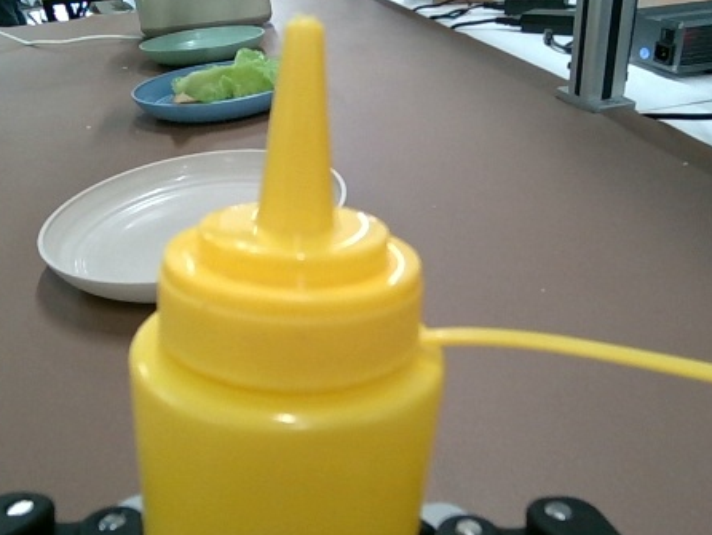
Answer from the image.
Operator: Based on this photo, what's the distance between the point at (286,339) and the point at (126,392)? [inches]
Robot: 9.3
Operator: what depth is the point at (693,454) at
[inches]
Robot: 9.4
Operator: Range to the point at (538,245)? [inches]
Robot: 15.0
Operator: What's the camera's distance to the point at (126,392)? [inches]
Robot: 11.3
Operator: If I'm looking through this camera, how far away is the point at (168,422)? [inches]
Robot: 3.2
Operator: Estimate the distance from the camera to the point at (605,45). [inches]
Robot: 22.5
Operator: How long would a straight line from the point at (693,454) to the point at (538,245) be? [inches]
Robot: 6.6
Operator: Who's farther from the camera here, the point at (492,21) or the point at (286,339)?
Robot: point at (492,21)
